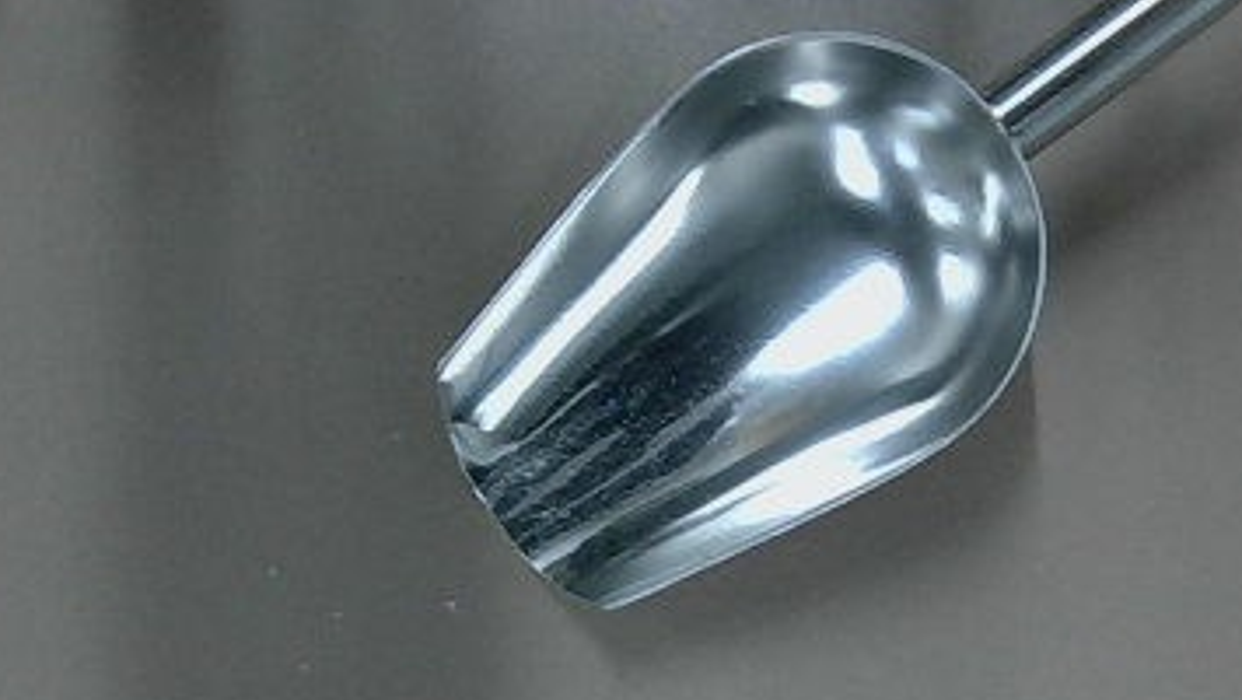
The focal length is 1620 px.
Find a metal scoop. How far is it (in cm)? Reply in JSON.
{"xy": [785, 299], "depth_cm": 36.2}
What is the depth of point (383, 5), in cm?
38.9
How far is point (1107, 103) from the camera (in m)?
0.35
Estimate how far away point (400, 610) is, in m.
0.38
